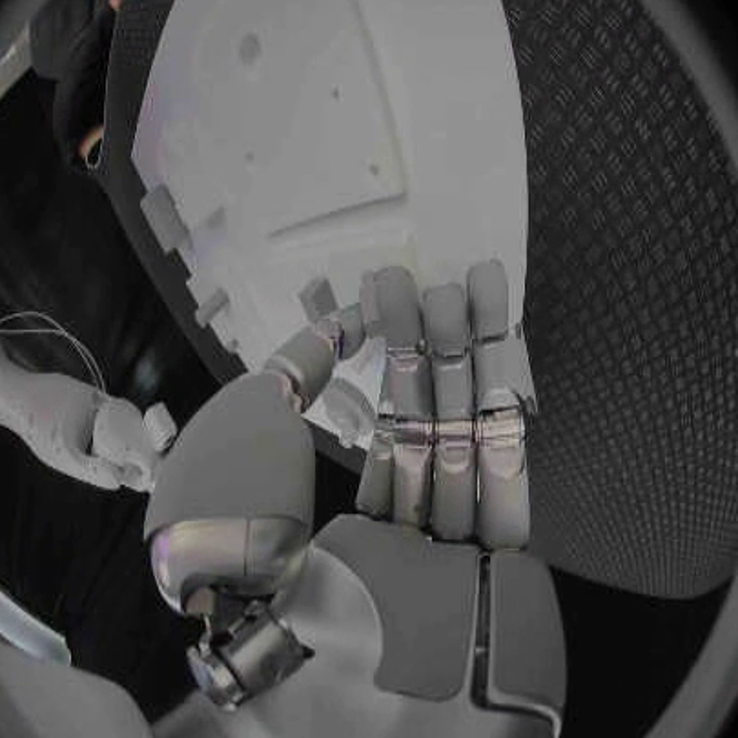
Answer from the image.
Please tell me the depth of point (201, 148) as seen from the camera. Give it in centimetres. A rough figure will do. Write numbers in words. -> thirteen centimetres
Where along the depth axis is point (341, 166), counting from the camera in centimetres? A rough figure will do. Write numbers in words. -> ten centimetres
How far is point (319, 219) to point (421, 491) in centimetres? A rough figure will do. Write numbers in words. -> twelve centimetres
